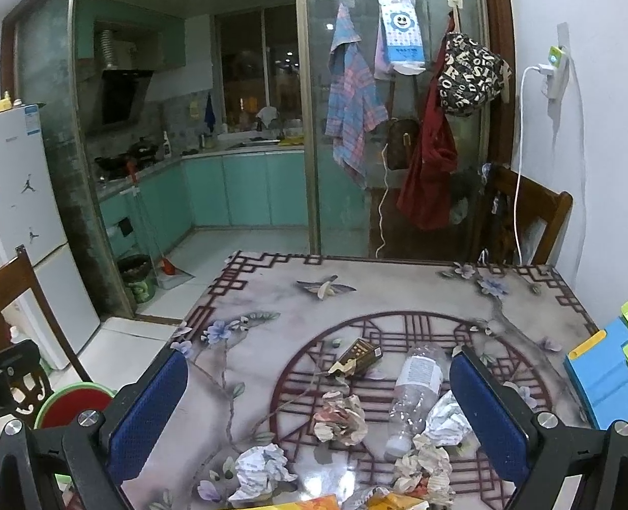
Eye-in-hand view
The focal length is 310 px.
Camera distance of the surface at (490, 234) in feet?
~3.3 ft
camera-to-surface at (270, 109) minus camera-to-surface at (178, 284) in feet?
~2.2 ft
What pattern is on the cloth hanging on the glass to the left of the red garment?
It has a blue and pink checked pattern.
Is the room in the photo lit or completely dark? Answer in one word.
Lit
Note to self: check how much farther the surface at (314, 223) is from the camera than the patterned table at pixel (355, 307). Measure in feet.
~2.2 ft
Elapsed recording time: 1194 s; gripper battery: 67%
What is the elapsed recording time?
1194 s
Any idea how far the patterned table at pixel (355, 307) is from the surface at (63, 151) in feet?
~5.8 ft
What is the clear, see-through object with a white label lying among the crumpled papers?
A plastic bottle
